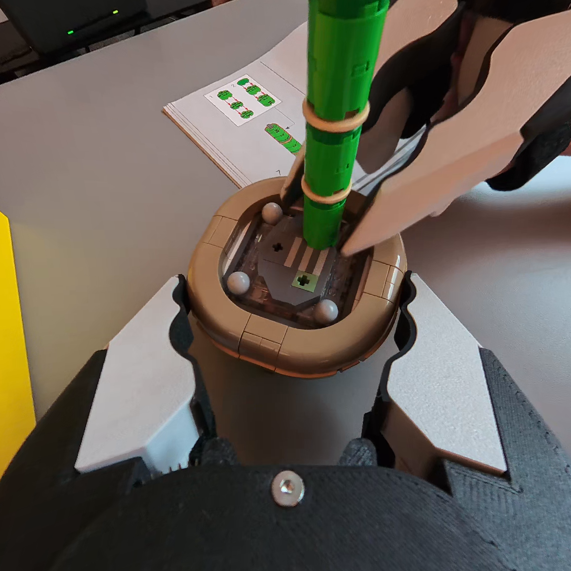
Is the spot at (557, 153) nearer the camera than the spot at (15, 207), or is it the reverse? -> The spot at (557, 153).
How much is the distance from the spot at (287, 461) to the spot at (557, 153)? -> 181 millimetres.
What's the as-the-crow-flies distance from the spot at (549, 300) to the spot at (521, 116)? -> 132 millimetres.
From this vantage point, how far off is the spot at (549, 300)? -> 161 millimetres.
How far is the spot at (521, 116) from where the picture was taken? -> 84 millimetres.
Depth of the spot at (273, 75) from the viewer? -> 265 millimetres.
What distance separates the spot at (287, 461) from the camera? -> 135 millimetres.
